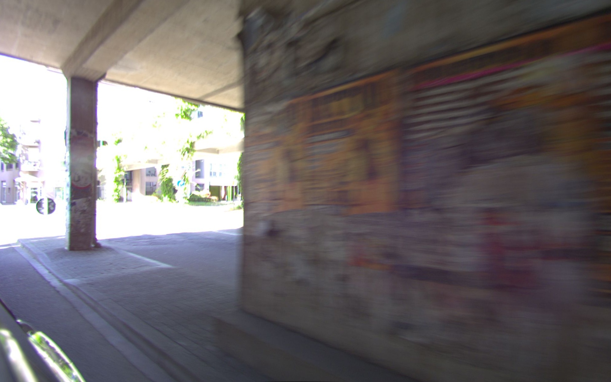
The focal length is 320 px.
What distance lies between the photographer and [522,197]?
1514 mm

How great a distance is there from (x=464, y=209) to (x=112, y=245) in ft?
34.2

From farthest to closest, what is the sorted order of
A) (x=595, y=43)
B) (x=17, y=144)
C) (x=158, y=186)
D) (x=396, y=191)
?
(x=158, y=186), (x=17, y=144), (x=396, y=191), (x=595, y=43)

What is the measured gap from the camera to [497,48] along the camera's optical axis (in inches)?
62.8

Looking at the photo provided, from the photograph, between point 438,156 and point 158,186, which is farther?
point 158,186

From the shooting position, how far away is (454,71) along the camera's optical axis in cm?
173

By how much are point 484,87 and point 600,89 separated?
45cm

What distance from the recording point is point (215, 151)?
2691cm

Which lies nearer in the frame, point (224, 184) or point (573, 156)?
point (573, 156)

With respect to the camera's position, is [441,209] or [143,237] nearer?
[441,209]

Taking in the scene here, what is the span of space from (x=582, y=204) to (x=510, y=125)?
45 centimetres

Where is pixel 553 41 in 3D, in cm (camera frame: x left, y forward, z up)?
(-114, 144, 65)

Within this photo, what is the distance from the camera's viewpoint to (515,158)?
1537 mm

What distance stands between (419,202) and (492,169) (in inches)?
16.1

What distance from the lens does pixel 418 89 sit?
73.4 inches

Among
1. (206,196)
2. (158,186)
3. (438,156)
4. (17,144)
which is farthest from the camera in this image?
(206,196)

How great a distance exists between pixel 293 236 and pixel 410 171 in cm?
1073

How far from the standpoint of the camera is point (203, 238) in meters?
11.2

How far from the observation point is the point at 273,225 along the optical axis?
14.4 metres

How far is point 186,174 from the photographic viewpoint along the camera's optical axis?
22696 millimetres

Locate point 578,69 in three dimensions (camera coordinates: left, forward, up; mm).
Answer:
(-1205, 1377, 507)

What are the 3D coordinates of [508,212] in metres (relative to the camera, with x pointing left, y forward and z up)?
(-1.02, 1.56, -0.11)

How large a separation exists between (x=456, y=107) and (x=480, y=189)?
1.47 feet
